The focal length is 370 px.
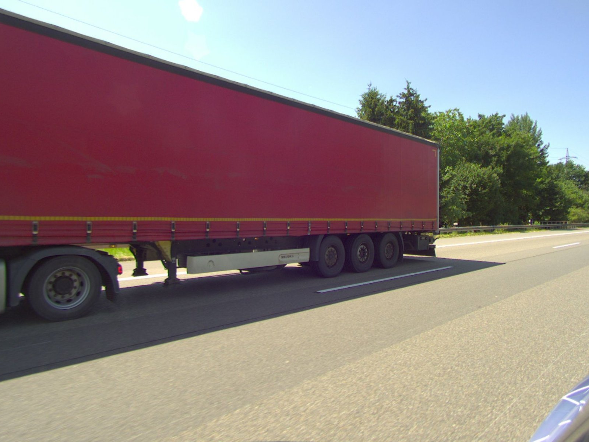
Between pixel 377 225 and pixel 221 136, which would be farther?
pixel 377 225

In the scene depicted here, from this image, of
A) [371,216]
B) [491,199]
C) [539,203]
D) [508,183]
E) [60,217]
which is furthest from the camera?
[539,203]

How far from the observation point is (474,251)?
52.2 feet

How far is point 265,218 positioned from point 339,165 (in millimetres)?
2725

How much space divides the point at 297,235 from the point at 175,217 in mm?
3488

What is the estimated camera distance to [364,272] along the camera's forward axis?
383 inches

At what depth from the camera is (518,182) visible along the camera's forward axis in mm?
51712

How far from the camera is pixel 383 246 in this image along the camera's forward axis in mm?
10777

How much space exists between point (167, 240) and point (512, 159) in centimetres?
5259

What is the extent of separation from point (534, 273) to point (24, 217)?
37.0 feet

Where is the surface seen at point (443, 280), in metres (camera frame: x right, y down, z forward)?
(3.46, 1.33, 8.66)

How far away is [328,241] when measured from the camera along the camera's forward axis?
29.2 feet

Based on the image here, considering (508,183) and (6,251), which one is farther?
(508,183)

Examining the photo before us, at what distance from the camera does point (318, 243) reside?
9062mm

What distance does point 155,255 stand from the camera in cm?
795

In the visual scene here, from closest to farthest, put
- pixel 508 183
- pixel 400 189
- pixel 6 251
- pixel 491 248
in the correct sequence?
pixel 6 251 < pixel 400 189 < pixel 491 248 < pixel 508 183

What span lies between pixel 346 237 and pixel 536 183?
169ft

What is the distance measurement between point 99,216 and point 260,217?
303 cm

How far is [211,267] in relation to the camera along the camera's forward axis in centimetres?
681

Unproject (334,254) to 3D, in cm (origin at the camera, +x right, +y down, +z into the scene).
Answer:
(100, 81, 922)

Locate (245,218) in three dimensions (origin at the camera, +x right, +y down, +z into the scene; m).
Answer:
(-0.97, -0.05, 7.14)

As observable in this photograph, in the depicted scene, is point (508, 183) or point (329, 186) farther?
point (508, 183)

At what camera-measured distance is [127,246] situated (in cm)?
634
